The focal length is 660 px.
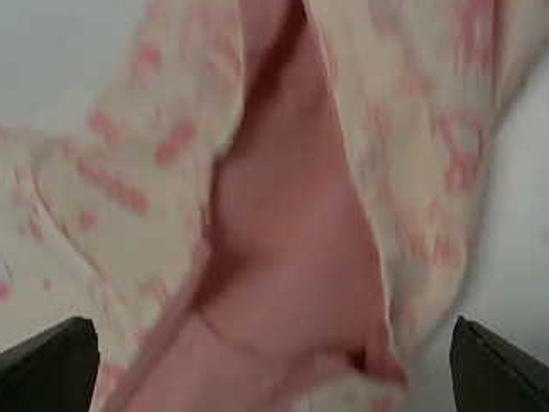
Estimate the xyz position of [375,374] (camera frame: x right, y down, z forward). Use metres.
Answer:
(0.047, 0.078, 0.301)

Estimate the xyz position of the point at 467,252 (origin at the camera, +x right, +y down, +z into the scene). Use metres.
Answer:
(0.084, 0.020, 0.286)

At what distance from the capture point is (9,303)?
0.33 metres

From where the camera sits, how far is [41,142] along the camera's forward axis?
0.35 metres

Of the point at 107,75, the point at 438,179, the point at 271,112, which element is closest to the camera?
the point at 438,179

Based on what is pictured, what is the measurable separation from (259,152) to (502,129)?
0.364 feet

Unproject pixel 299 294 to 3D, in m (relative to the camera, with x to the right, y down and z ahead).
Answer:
(0.012, 0.041, 0.301)

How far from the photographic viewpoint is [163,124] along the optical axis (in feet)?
1.09

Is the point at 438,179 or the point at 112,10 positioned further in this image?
the point at 112,10

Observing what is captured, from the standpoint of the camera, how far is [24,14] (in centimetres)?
36.8

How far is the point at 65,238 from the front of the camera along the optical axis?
33.2 centimetres

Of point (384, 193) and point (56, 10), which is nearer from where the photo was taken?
point (384, 193)

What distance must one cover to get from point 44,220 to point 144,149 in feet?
0.20

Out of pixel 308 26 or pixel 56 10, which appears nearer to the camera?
pixel 308 26

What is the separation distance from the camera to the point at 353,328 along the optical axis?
0.994 feet

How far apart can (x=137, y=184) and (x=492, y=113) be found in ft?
0.56

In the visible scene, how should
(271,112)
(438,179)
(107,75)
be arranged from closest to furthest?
(438,179) → (271,112) → (107,75)

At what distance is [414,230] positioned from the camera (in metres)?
0.29

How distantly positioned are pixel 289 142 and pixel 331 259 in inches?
2.33

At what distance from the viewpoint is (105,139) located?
0.34 metres

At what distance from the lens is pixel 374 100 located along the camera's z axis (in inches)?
11.27

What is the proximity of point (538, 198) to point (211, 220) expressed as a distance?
5.85 inches

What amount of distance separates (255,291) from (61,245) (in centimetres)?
10.1
